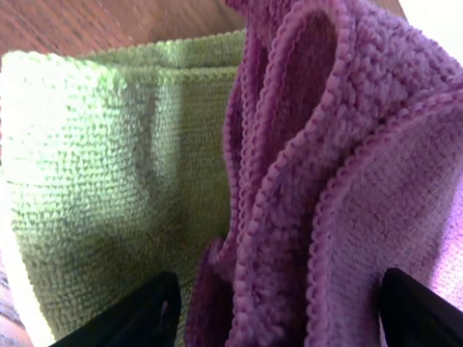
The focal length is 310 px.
Query: Please estimate how far the cloth @ (105,202) lies ahead of the gripper tips along its pointing axis. (in centimetres) A rough figure will do.
Result: 1 cm.
Query: teleop check: sideways distance from claw to the cloth @ (105,202) (centimetres)? A rough figure will do.
Result: Left by 5 cm.
